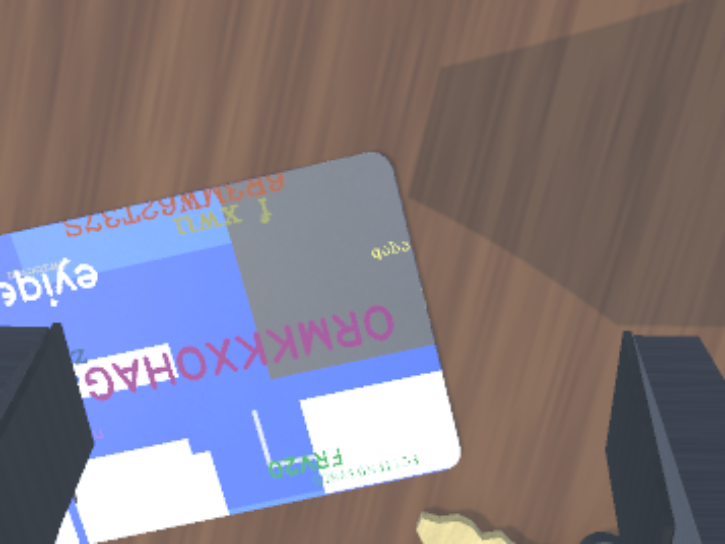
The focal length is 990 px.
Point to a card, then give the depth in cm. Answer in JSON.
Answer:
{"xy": [208, 342], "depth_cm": 16.2}

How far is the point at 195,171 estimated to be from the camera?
0.157 meters

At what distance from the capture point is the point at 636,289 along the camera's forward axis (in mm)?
155

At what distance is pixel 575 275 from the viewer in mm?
155

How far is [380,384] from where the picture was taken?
6.37 inches

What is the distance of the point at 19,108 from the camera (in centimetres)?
15.7

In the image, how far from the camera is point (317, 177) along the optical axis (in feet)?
0.506
